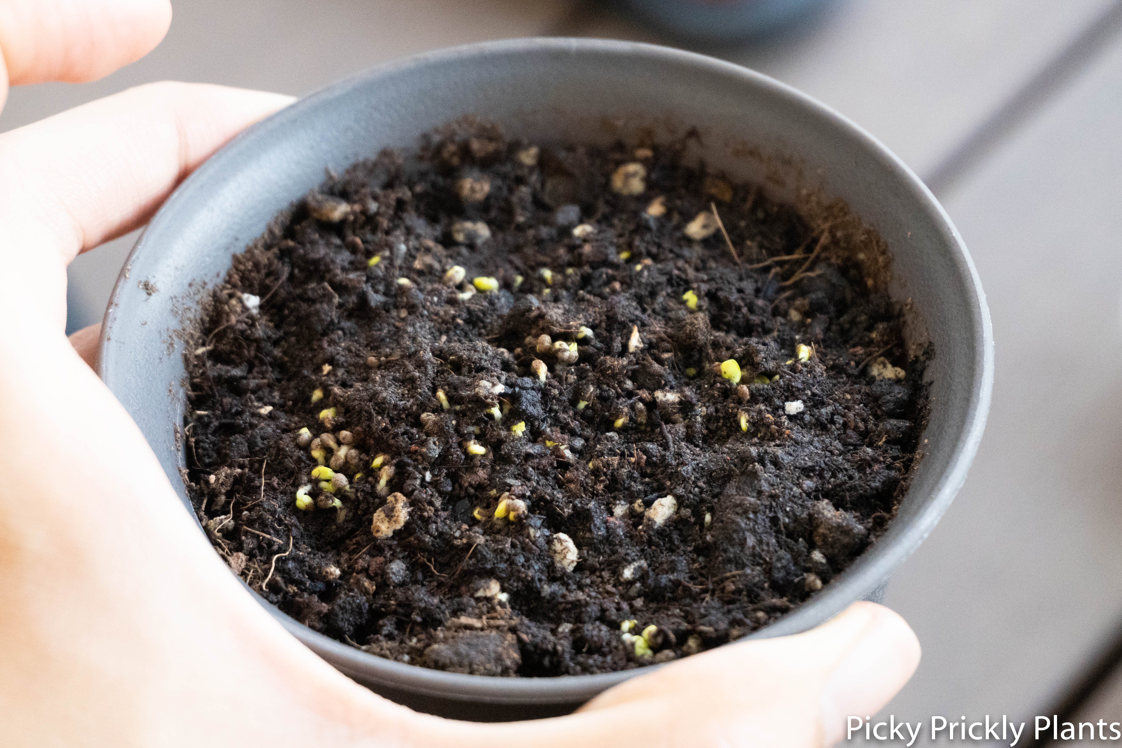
[INFO] the pot rim depth: 98 mm
[INFO] point (801,297) depth: 136 mm
[INFO] point (599,335) depth: 128 mm
[INFO] point (1004,608) depth: 142 mm
